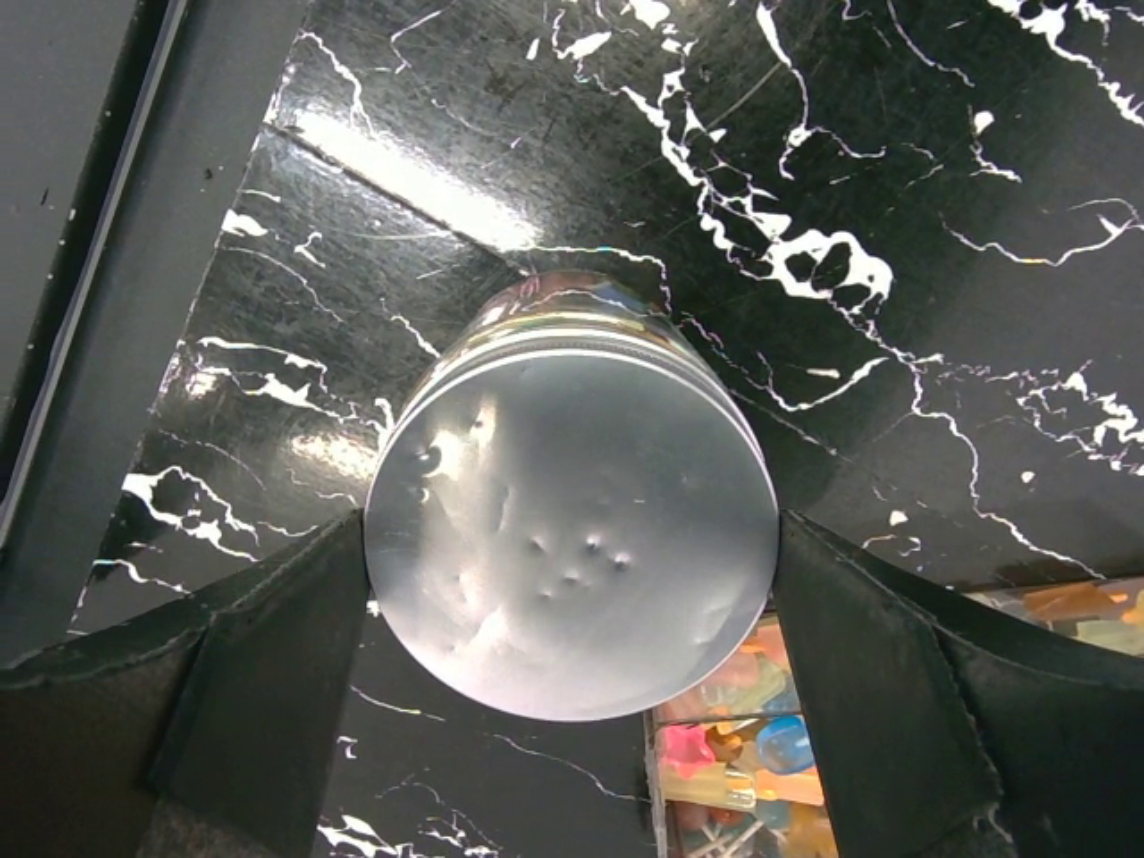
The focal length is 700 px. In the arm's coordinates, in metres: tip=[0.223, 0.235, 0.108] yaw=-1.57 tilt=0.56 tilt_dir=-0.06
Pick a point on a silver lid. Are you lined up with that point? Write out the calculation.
Silver lid: pixel (574, 513)
Going straight down, the gripper lands at: (570, 527)
Offset right in the image ≈ 0.000 m
Offset up in the image ≈ 0.008 m
Image right, in the arm's axes = (cos(yaw), sin(yaw)) = (cos(-1.57), sin(-1.57)) = (0.001, -1.000)
Image up, in the arm's axes = (-sin(yaw), cos(yaw)) = (1.000, 0.001)
Move = offset right × image right + offset up × image up = 0.000 × (0.001, -1.000) + 0.008 × (1.000, 0.001) = (0.008, 0.000) m
New position = tip + move = (0.223, 0.235) + (0.008, 0.000) = (0.231, 0.235) m
Length of the move = √(0.008² + 0.000²) = 0.008 m
Lined up (within 0.02 m)? 0.008 < 0.02, so yes
